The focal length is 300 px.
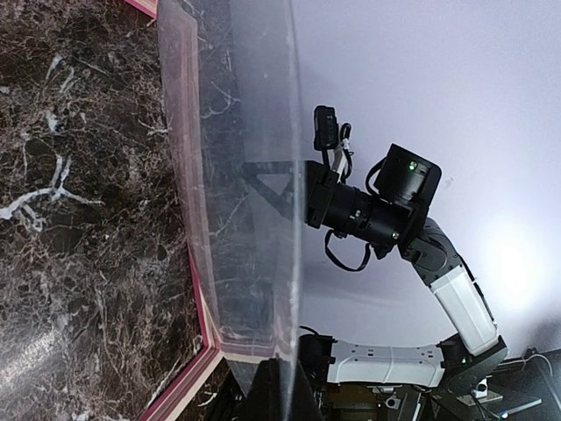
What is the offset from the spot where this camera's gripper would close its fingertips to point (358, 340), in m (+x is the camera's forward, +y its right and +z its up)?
(0.585, 0.210, -0.264)

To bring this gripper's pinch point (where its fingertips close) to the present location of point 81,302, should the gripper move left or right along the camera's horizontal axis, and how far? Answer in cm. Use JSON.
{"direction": "left", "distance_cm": 14.3}

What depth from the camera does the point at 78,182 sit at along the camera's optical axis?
0.188m

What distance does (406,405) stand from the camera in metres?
0.707

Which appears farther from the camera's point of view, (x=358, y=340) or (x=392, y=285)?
(x=358, y=340)

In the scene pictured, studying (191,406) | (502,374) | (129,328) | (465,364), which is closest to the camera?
(129,328)

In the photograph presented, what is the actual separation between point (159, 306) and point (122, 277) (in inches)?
2.54

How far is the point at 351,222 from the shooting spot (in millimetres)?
355

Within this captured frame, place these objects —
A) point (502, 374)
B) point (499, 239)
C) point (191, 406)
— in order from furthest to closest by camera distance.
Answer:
point (502, 374) > point (499, 239) > point (191, 406)

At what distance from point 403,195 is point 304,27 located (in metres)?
0.397

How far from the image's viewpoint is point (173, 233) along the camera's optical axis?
31.2 cm

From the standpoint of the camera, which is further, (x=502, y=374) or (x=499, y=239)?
(x=502, y=374)

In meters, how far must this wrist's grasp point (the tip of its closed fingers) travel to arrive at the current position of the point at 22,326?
0.163

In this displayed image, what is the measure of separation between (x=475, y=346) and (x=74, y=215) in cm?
52.8

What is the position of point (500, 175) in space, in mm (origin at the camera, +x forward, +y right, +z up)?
(502, 474, 75)

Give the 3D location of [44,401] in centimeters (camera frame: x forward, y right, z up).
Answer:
(13.2, -15.3, -12.7)

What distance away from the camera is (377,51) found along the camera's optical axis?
0.500m

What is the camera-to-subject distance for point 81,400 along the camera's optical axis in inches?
6.43

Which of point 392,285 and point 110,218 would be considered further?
point 392,285

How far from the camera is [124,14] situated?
217 millimetres

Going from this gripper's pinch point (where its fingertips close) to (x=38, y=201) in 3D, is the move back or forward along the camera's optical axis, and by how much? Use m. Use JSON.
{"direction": "forward", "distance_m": 0.061}

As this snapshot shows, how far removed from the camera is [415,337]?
64.1 cm

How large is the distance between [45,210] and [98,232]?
54mm

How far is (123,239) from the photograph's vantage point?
0.236m

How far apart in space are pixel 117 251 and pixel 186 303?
0.128m

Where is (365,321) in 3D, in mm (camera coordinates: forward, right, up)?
(659, 218, -260)

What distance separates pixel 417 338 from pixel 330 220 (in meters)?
0.504
